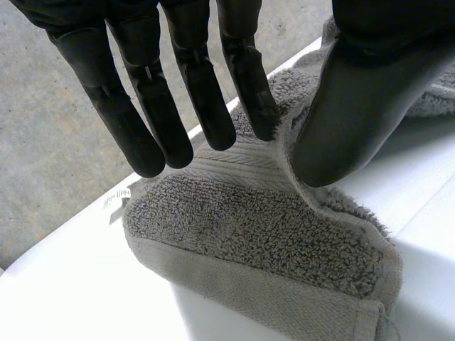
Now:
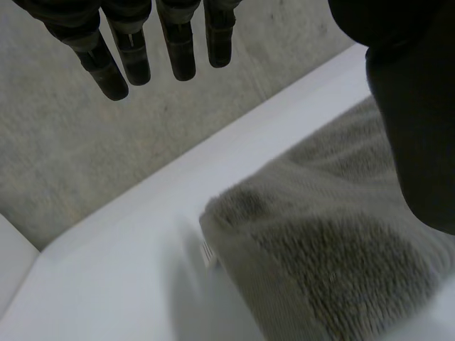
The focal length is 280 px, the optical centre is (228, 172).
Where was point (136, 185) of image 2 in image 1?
[103, 194]
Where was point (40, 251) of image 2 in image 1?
[4, 269]
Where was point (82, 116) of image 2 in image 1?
[40, 129]
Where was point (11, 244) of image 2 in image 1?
out of view
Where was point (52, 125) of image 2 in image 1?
[9, 140]
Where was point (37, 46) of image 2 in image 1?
out of view
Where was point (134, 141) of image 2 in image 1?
[97, 151]
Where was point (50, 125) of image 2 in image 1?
[7, 140]
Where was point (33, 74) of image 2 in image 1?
out of view
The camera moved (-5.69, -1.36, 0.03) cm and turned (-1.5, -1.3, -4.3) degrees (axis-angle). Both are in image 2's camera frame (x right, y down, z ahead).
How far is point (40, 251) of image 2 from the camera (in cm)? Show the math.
In image 1: (4, 269)
Lens distortion: small
With the camera's turn undone = (4, 269) rotated by (1.5, 1.3, 4.3) degrees = (10, 243)
Disparity in x = 10 − 40 = -30 px
Pixels from centre = 10 − 228 = -218 px
Depth = (focal length × move right − pixels from centre × move ahead) / disparity = (280 × (-5.69) − (-218) × 0.03) / (-30) = (-1593.2 − (-6.54)) / (-30) = -1586.66 / (-30) = 52.9 cm
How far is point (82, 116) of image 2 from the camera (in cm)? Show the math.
In image 1: (40, 129)
Lens distortion: small
With the camera's turn undone = (40, 129) rotated by (1.5, 1.3, 4.3) degrees = (52, 109)
Disparity in x = 52 − 82 = -30 px
Pixels from centre = 52 − 228 = -176 px
Depth = (focal length × move right − pixels from centre × move ahead) / disparity = (280 × (-5.69) − (-176) × 0.03) / (-30) = (-1593.2 − (-5.28)) / (-30) = -1587.92 / (-30) = 52.9 cm
